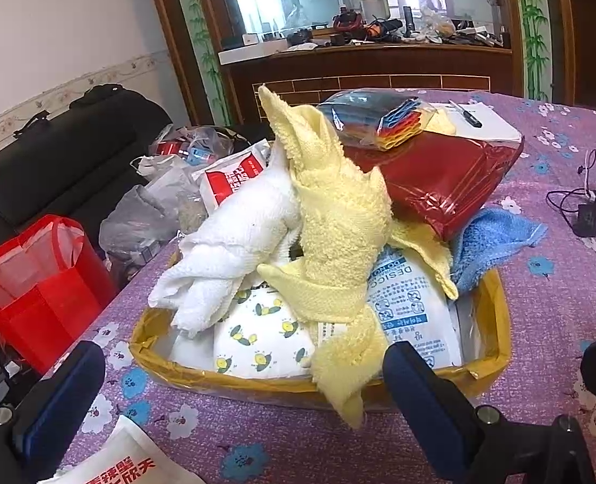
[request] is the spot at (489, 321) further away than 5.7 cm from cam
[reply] Yes
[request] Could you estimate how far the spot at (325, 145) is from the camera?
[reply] 15.7 cm
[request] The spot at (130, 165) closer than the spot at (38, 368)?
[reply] No
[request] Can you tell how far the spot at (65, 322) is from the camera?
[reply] 38.8 cm
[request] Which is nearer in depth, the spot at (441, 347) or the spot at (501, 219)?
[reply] The spot at (441, 347)
